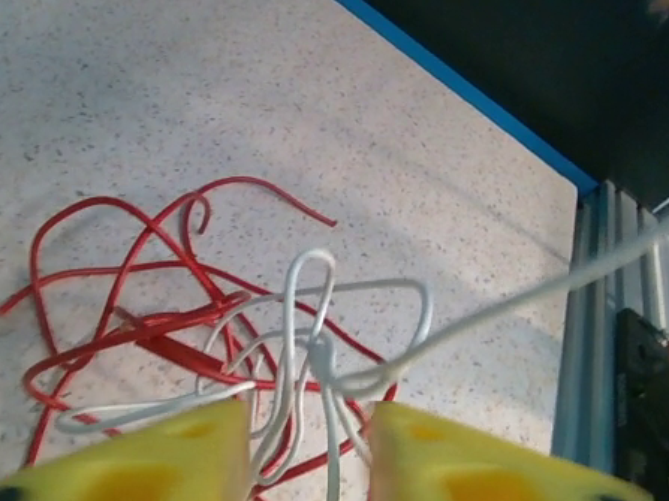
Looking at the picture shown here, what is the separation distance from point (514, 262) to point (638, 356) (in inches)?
4.37

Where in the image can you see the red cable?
(180, 349)

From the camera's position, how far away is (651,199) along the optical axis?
0.642 m

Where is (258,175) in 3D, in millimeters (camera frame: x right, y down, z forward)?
(-47, -47, 358)

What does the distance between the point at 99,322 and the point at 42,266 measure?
36mm

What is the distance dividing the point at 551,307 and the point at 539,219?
10.2cm

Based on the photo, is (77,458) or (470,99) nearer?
(77,458)

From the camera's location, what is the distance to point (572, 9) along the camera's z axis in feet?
1.862

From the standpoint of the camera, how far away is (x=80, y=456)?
72 millimetres

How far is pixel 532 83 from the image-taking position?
620mm

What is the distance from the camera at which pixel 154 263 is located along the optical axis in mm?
276

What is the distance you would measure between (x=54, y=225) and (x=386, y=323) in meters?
0.185

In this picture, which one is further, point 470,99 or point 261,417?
point 470,99

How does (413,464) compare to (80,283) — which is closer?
(413,464)

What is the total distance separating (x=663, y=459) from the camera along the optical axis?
1.227 feet

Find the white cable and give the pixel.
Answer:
(322, 368)

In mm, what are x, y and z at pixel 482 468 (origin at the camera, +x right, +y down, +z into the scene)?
(18, 27, 73)

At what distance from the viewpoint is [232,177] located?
342 millimetres

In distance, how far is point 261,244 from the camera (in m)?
0.325
